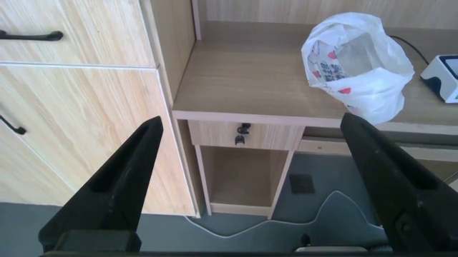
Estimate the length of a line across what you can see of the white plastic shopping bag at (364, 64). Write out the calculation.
Actual size ≈ 25.3 cm
Edge pixels: (312, 30), (402, 89)
Size in the image = √((402 − 312)² + (89 − 30)²) = 108 px
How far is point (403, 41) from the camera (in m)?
0.703
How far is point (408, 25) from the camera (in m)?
0.752
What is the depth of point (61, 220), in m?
0.072
